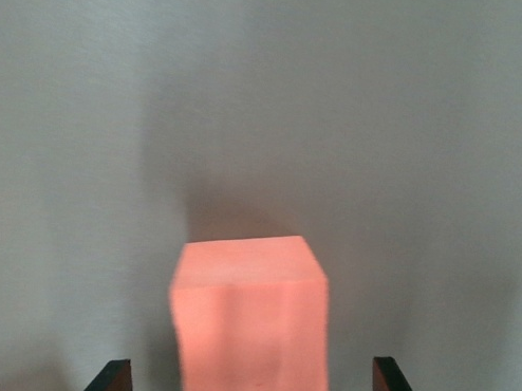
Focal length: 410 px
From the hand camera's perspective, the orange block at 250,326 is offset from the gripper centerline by 1.6 cm up.
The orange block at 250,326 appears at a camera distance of 16.2 cm.
